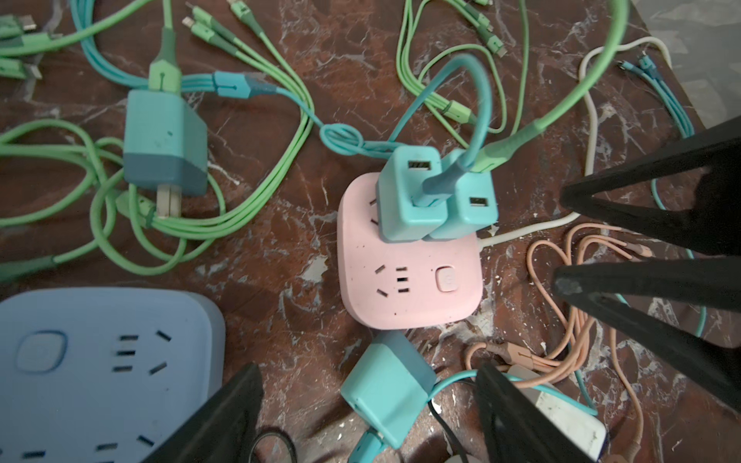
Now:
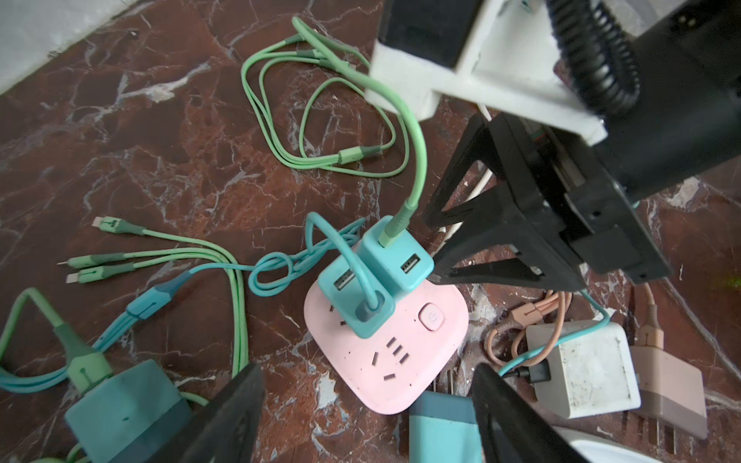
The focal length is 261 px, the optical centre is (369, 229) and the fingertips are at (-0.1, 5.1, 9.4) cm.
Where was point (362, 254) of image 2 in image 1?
[445, 163]
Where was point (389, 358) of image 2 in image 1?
[392, 279]
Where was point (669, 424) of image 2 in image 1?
out of view
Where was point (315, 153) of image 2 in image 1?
[428, 90]
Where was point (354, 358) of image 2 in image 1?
[364, 253]
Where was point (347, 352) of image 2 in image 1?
[362, 245]
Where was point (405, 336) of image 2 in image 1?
[416, 275]
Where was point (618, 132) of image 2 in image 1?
out of view
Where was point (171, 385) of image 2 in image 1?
[205, 158]
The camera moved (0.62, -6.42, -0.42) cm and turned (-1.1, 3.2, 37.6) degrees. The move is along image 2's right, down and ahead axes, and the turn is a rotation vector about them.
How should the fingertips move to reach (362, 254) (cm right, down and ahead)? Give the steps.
In image 1: (445, 163)
Lens distortion: small
Without the rotation = (445, 163) rotated by (1.1, -3.2, -37.6) degrees = (374, 131)
Disparity in y = 131 − 254 = -123 px
Pixels from centre = 131 − 229 = -98 px
Depth = (focal length × move down − pixels from centre × move ahead) ÷ disparity = (261 × (-6.42) − (-98) × (-0.42)) ÷ (-123) = (-1675.62 − 41.16) ÷ (-123) = -1716.78 ÷ (-123) = 14.0 cm
Right of the camera ≈ -0.3 cm
Down from the camera ≈ 1.2 cm
Offset = (right, down, depth) − fingertips = (-0.3, 1.2, 14.0) − (-0.1, 5.1, 9.4) = (-0.2, -3.9, 4.6) cm
Between the fingers? no
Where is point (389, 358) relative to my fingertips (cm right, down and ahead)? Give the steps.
In image 1: (392, 279)
Lens distortion: small
Without the rotation = (392, 279) rotated by (1.1, -3.2, -37.6) degrees = (402, 254)
Disparity in y = 254 − 358 = -104 px
Pixels from centre = 254 − 229 = 25 px
Depth = (focal length × move down − pixels from centre × move ahead) ÷ disparity = (261 × (-6.42) − 25 × (-0.42)) ÷ (-104) = (-1675.62 − (-10.5)) ÷ (-104) = -1665.12 ÷ (-104) = 16.0 cm
Right of the camera ≈ 1.3 cm
Down from the camera ≈ 7.4 cm
Offset = (right, down, depth) − fingertips = (1.3, 7.4, 16.0) − (-0.1, 5.1, 9.4) = (1.4, 2.3, 6.6) cm
Between the fingers? no
